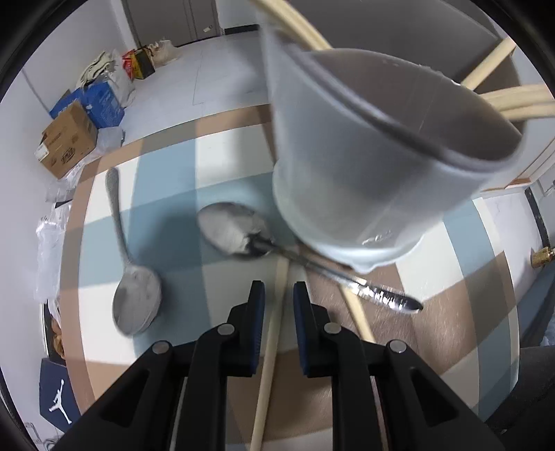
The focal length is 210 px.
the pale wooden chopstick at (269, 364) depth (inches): 4.3
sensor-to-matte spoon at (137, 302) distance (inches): 4.7
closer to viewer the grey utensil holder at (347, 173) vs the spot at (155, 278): grey utensil holder at (347, 173)
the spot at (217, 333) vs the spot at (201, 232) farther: spot at (201, 232)
